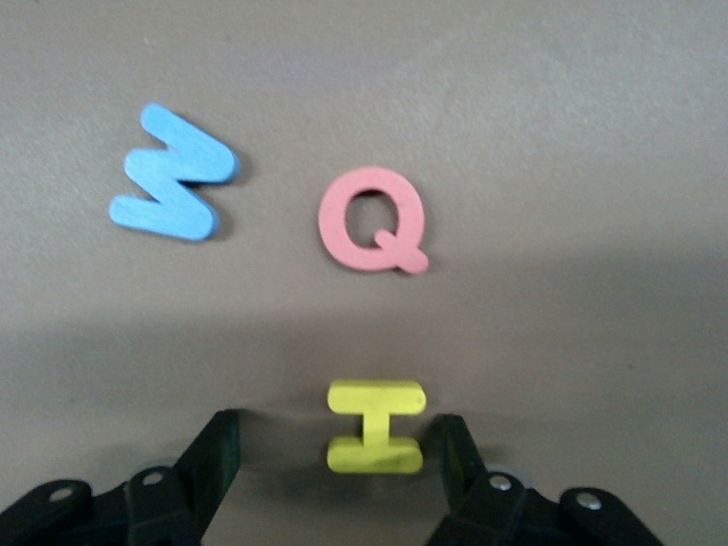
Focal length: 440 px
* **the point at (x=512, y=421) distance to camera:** 150 mm
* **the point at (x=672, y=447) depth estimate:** 152 mm
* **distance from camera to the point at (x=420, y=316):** 146 mm
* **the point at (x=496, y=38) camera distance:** 138 mm
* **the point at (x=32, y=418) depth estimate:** 148 mm
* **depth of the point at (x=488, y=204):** 143 mm
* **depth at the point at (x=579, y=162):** 142 mm
